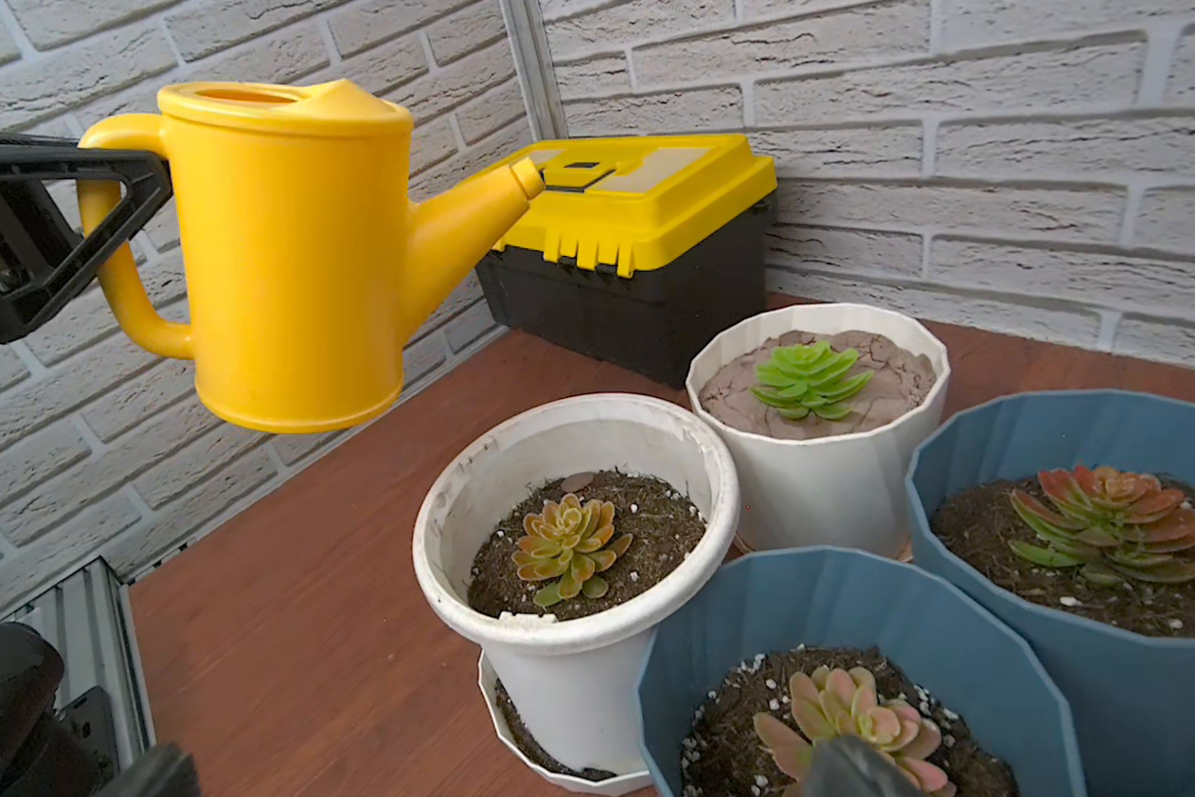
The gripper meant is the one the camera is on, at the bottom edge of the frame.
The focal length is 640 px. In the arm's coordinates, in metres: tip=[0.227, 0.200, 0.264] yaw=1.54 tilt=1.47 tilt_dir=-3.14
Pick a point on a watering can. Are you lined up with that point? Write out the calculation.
Watering can: pixel (290, 280)
Where the gripper would land if it went straight down: below the image
Error right in the image ≈ -0.076 m
Error up in the image ≈ 0.172 m
Image right, in the arm's axes = (cos(yaw), sin(yaw)) = (cos(1.54), sin(1.54)) = (0.031, 1.000)
Image up, in the arm's axes = (-sin(yaw), cos(yaw)) = (-1.000, 0.031)
Move = error right · image right + error up · image up = -0.076 · (0.031, 1.000) + 0.172 · (-1.000, 0.031) = (-0.174, -0.071) m
Goal = tip + move = (0.227, 0.200) + (-0.174, -0.071) = (0.053, 0.129) m
Length of the move = √((-0.174)² + (-0.071)²) = 0.188 m
Lined up (within 0.02 m)? 0.188 ≥ 0.02, so no
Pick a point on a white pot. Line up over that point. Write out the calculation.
White pot: pixel (553, 683)
Where the gripper would land if it went straight down: below the image
Error right in the image ≈ -0.035 m
Error up in the image ≈ 0.138 m
Image right, in the arm's axes = (cos(yaw), sin(yaw)) = (cos(1.54), sin(1.54)) = (0.031, 1.000)
Image up, in the arm's axes = (-sin(yaw), cos(yaw)) = (-1.000, 0.031)
Move = error right · image right + error up · image up = -0.035 · (0.031, 1.000) + 0.138 · (-1.000, 0.031) = (-0.139, -0.031) m
Goal = tip + move = (0.227, 0.200) + (-0.139, -0.031) = (0.088, 0.169) m
Length of the move = √((-0.139)² + (-0.031)²) = 0.142 m
Lined up to begin with (within 0.02 m)? 0.142 ≥ 0.02, so no
